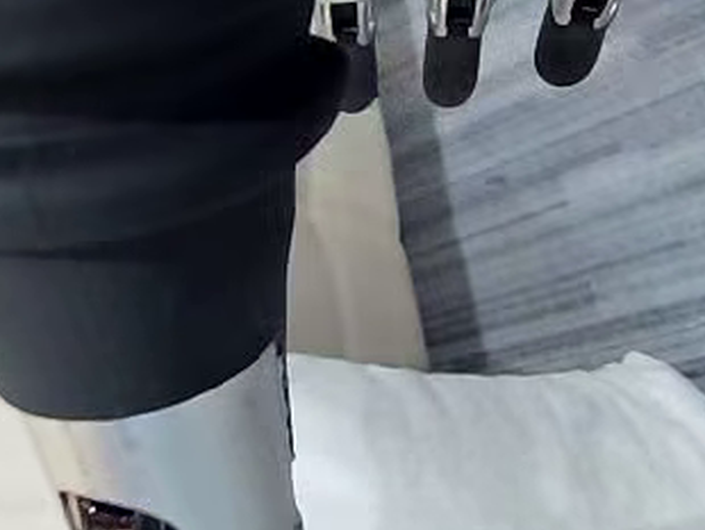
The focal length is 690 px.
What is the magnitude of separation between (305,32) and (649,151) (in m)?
0.652

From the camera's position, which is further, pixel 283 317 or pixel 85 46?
pixel 283 317

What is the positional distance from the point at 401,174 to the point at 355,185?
0.227 feet

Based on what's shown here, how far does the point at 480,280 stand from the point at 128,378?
653 mm

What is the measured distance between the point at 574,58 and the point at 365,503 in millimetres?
269

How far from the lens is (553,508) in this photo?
437 millimetres

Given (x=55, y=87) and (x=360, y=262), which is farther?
(x=360, y=262)

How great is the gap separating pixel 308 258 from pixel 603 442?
288 mm

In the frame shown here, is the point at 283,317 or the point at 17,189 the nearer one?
the point at 17,189

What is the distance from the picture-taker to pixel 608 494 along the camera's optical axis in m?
0.474

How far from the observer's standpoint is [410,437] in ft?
1.327

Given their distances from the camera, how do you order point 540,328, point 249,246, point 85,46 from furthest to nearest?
point 540,328
point 249,246
point 85,46

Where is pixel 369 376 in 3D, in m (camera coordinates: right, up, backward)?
(0.010, -0.068, -0.426)

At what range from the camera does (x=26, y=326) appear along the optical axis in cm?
6.4

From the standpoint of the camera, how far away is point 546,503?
0.437 m

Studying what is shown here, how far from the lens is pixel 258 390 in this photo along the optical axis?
0.078m

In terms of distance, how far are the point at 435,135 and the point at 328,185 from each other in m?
0.146

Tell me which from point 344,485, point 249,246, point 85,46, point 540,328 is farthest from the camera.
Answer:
point 540,328

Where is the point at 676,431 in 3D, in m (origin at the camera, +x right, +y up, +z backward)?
(0.251, -0.128, -0.540)

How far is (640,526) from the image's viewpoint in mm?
471

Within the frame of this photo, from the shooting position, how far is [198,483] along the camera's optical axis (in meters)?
0.075

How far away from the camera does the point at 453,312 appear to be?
2.332 ft

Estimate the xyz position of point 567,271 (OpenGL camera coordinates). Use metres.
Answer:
(0.206, -0.006, -0.660)
